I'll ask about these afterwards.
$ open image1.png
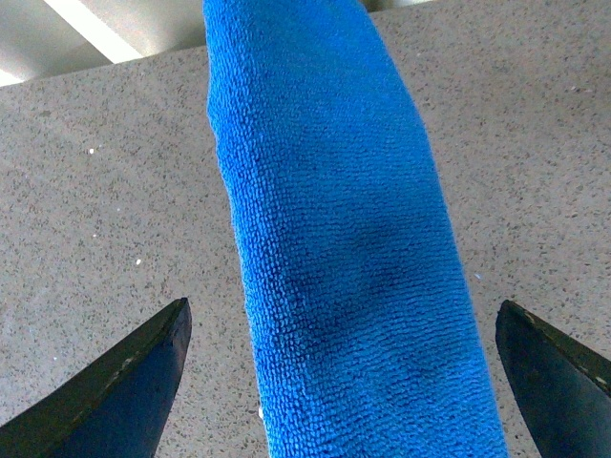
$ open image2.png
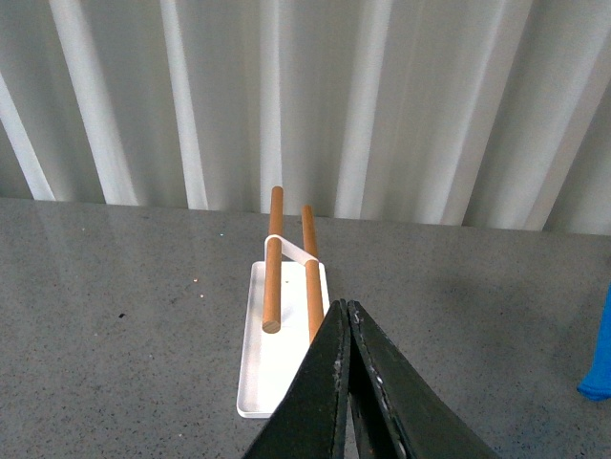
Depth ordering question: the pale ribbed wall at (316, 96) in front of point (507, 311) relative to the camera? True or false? false
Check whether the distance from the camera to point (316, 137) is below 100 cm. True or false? true
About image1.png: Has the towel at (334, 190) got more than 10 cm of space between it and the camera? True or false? true
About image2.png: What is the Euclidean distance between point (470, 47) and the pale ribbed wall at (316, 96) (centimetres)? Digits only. 23.9
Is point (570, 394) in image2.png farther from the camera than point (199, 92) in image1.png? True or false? true
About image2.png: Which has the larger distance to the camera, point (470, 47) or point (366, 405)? point (470, 47)
